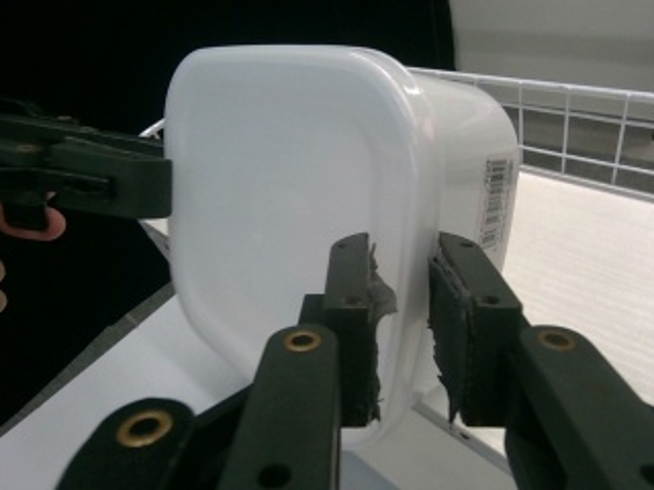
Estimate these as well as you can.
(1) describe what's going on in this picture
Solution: a gripper holds the edge of a white plastic container upright, with another gripper touching it from the left and a white wire basket behind.
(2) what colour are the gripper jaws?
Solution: black
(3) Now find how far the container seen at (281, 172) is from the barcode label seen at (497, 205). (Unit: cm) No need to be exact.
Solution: 8 cm
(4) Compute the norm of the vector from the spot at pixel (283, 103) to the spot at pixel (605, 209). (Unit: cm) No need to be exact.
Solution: 17 cm
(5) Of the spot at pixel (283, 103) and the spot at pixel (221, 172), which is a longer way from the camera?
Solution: the spot at pixel (221, 172)
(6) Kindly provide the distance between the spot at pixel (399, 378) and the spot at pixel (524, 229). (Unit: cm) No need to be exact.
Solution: 13 cm
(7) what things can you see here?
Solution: plastic container, gripper jaws, wire basket, barcode, part of a hand
